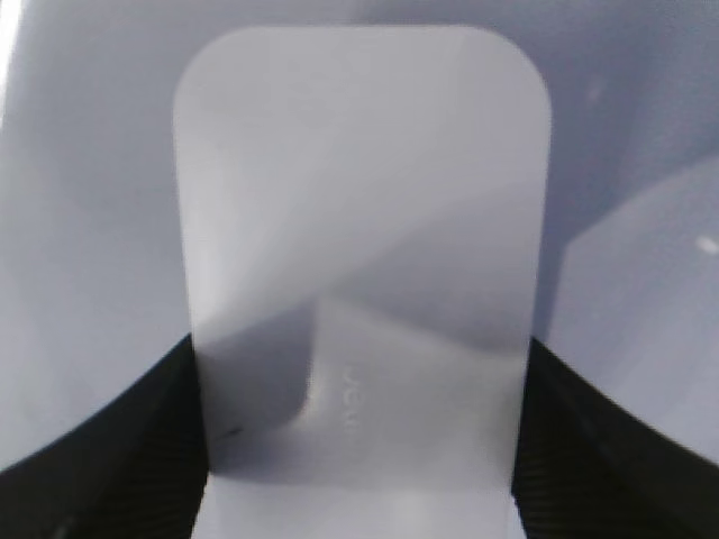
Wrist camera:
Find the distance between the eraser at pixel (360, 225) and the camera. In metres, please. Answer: 0.10 metres or so.
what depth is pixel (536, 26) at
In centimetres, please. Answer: The camera is 14 centimetres from pixel (536, 26).
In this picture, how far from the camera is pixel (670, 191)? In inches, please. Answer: 6 inches.
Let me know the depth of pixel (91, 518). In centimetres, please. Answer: It's roughly 6 centimetres from the lens.
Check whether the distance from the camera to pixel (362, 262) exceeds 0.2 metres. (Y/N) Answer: N
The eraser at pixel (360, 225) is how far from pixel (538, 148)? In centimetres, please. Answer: Close to 3 centimetres.
